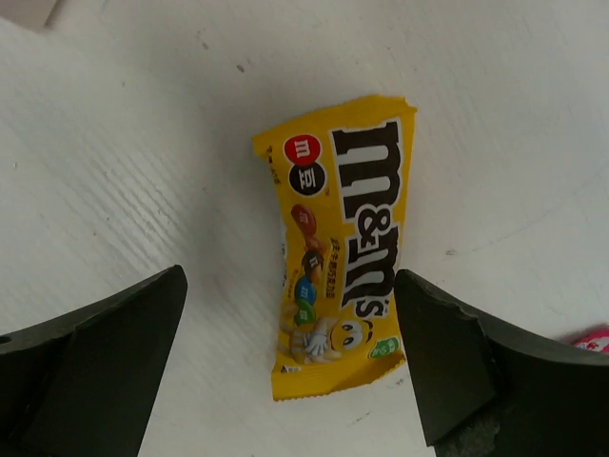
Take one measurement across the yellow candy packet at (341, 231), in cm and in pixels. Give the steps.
True span ≈ 12.2 cm
Edge pixels: (332, 107), (354, 385)
Apparent span = √((354 − 332)² + (385 − 107)²) = 279 px
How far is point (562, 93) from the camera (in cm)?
15.7
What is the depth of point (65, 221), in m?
0.155
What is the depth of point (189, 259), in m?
0.164
